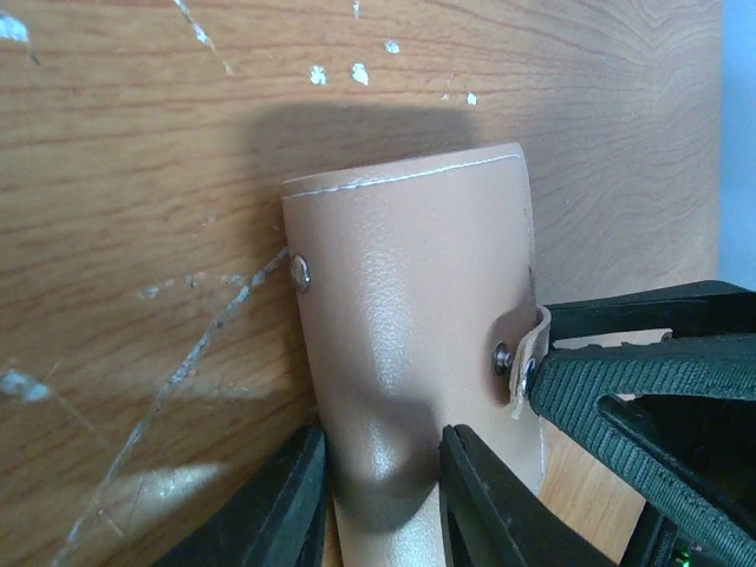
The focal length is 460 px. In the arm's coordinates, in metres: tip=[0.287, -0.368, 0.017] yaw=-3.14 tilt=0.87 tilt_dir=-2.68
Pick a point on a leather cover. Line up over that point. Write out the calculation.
Leather cover: at (416, 247)
Spot straight below the gripper: (380, 454)
Error right in the image ≈ 0.001 m
Error up in the image ≈ 0.043 m
Image right, in the arm's axes = (cos(yaw), sin(yaw)) = (cos(-3.14), sin(-3.14)) = (-1.000, -0.002)
Image up, in the arm's axes = (-sin(yaw), cos(yaw)) = (0.002, -1.000)
Move = error right × image right + error up × image up = 0.001 × (-1.000, -0.002) + 0.043 × (0.002, -1.000) = (-0.001, -0.043) m
New position = tip + move = (0.287, -0.368) + (-0.001, -0.043) = (0.286, -0.411) m
Length of the move = √((-0.001)² + (-0.043)²) = 0.043 m
Lined up already (within 0.02 m)? 0.043 ≥ 0.02, so no
